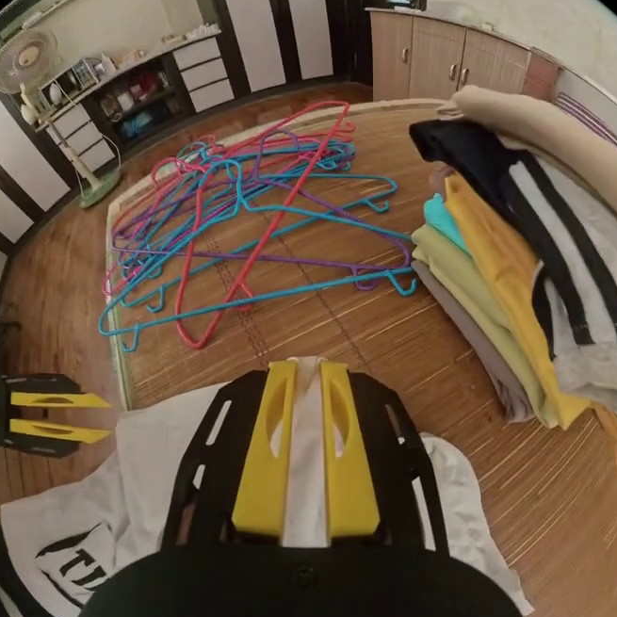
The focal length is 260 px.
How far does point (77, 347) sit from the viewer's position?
1006mm

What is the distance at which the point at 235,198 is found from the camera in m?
0.41

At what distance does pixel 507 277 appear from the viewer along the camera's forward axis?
0.605ft

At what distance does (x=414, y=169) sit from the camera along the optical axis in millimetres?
448

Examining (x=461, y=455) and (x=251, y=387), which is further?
(x=461, y=455)

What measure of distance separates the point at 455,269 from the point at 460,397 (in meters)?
0.14

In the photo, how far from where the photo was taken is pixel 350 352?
0.933 feet

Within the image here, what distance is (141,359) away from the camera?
305 mm

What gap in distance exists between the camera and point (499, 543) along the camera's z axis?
16.0cm

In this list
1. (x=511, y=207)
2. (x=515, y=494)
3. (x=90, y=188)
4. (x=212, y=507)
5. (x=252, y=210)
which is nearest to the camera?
(x=212, y=507)

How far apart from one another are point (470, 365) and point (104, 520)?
1.569 ft

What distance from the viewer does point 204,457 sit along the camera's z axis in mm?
65

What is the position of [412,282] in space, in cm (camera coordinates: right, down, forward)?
(12.9, -3.6, 31.9)

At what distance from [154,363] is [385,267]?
320mm

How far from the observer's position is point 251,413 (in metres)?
0.08

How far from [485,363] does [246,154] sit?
50.3cm

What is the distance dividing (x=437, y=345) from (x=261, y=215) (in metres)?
0.32

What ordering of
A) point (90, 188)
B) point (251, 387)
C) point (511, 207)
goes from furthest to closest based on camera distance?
point (90, 188) → point (511, 207) → point (251, 387)

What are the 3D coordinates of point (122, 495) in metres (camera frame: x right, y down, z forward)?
(-0.213, 0.199, 0.199)

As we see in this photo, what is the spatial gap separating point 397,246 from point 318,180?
0.610 ft

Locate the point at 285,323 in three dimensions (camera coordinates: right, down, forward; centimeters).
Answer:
(-2.6, 1.7, 30.9)

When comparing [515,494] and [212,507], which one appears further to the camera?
[515,494]
